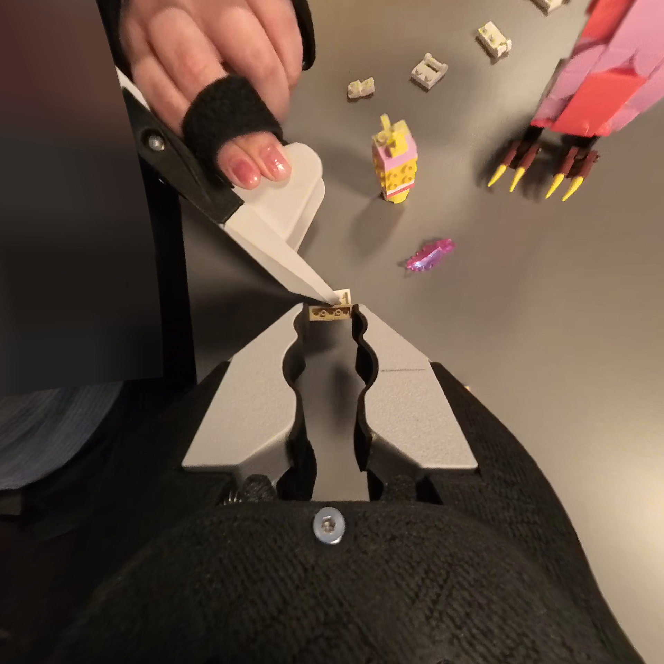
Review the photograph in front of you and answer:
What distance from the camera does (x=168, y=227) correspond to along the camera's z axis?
26.0 centimetres

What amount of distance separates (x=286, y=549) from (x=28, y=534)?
37.3cm

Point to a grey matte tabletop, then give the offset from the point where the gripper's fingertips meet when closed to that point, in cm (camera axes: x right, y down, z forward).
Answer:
[503,359], offset (8.9, 2.8, -0.9)

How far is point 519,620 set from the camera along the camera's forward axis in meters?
0.040

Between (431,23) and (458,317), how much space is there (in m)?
0.192

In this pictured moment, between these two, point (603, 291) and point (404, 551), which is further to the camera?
point (603, 291)

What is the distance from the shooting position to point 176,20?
0.344ft

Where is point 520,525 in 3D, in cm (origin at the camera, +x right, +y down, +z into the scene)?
(3.6, 3.7, 5.4)

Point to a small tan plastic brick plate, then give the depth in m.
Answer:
[330,313], 0.154 m

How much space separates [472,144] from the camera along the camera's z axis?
0.163 meters

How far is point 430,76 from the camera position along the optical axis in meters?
0.170

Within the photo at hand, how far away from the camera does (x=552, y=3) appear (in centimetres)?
15.8

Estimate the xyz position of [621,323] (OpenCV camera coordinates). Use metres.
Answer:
(0.140, -0.004, 0.134)

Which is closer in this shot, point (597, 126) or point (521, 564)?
point (521, 564)

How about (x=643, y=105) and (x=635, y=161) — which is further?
(x=635, y=161)

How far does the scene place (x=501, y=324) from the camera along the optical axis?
0.147 m

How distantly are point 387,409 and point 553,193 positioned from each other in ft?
0.517

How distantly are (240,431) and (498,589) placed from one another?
0.059 metres

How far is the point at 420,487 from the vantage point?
6.4cm
